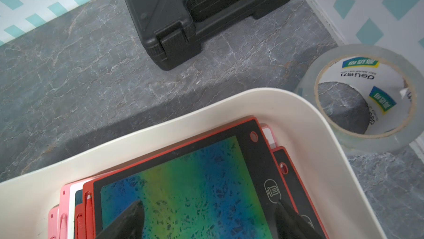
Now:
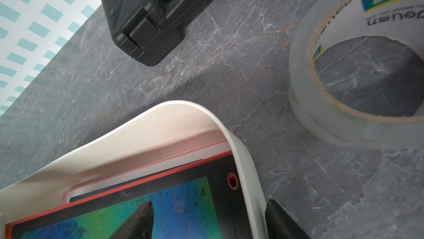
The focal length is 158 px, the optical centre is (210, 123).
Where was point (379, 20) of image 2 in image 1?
[348, 74]
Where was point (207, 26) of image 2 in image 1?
[223, 47]
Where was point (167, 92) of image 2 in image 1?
[182, 97]
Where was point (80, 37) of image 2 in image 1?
[69, 22]
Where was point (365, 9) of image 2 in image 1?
[342, 67]
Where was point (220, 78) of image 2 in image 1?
[235, 92]
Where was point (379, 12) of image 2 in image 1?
[349, 70]
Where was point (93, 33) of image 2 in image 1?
[88, 22]
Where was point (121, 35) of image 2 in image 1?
[153, 39]
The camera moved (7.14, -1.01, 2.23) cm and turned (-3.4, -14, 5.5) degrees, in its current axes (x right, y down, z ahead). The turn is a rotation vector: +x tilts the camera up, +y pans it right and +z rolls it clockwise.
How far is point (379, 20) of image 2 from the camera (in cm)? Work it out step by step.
In image 1: (348, 74)
Lens distortion: small, but non-square pixels can throw off triangulation
Depth by eye: about 11.6 cm
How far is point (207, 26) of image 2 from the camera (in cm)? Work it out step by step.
In image 1: (223, 47)
Lens distortion: small, but non-square pixels can throw off triangulation
Depth by eye: about 20.8 cm
